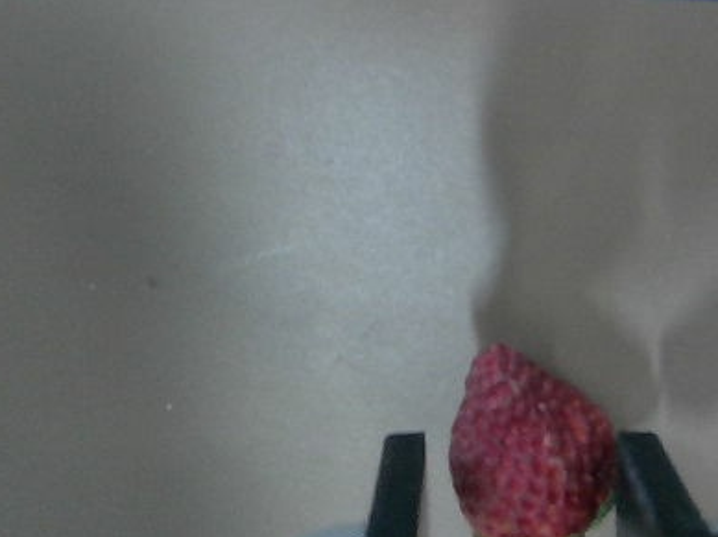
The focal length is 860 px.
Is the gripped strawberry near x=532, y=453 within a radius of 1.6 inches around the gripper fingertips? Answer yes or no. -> yes
